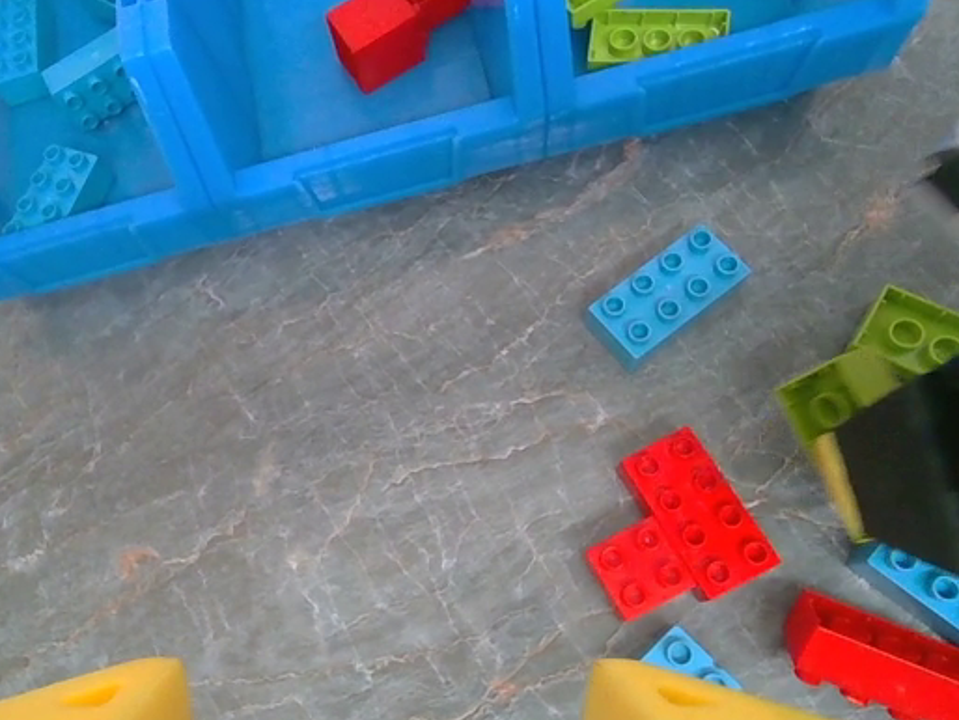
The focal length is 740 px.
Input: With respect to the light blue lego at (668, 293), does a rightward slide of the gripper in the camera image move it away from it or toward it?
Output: toward it
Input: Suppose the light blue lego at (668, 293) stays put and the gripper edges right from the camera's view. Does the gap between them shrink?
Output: yes
